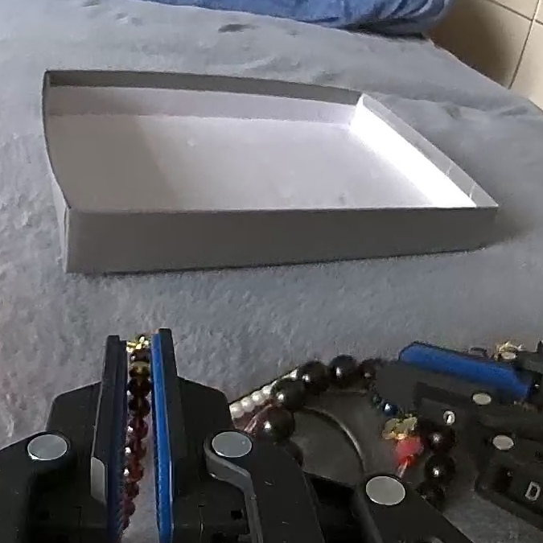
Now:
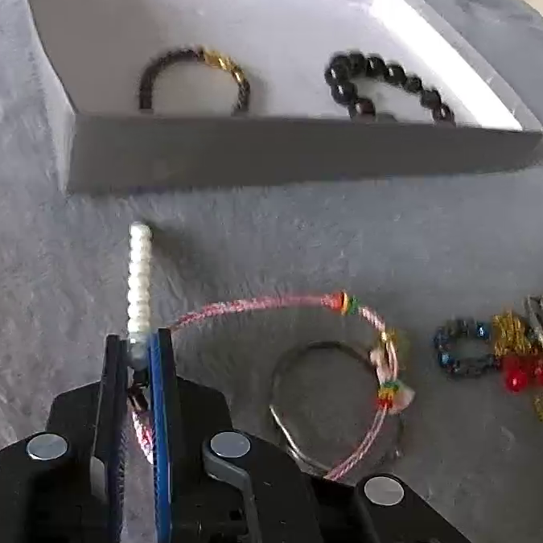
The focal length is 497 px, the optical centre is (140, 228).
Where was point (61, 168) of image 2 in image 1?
[63, 255]
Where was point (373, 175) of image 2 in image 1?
[323, 259]
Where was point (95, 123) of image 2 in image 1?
[84, 217]
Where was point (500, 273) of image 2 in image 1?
[447, 330]
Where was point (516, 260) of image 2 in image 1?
[468, 319]
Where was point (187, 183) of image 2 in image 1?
[159, 267]
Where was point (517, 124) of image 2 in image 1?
[472, 203]
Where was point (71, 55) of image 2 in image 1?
[81, 178]
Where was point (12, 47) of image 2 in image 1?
[36, 172]
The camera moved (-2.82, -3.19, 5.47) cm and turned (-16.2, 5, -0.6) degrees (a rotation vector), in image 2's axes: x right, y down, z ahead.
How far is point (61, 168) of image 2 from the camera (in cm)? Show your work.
In image 1: (63, 255)
Lens distortion: small
Corrected for the turn = (63, 255) rotated by (16.2, -5, 0.6) degrees = (15, 110)
Disparity in y = 110 − 168 = -58 px
Pixels from centre = 110 − 228 = -118 px
Depth = (focal length × move down − pixels from centre × move ahead) ÷ disparity = (497 × (-3.19) − (-118) × 5.47) ÷ (-58) = (-1585.43 − (-645.46)) ÷ (-58) = -939.97 ÷ (-58) = 16.2 cm
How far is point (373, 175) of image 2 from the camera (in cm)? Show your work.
In image 1: (323, 259)
Lens distortion: too large to triangulate
Depth ≈ 20.6 cm
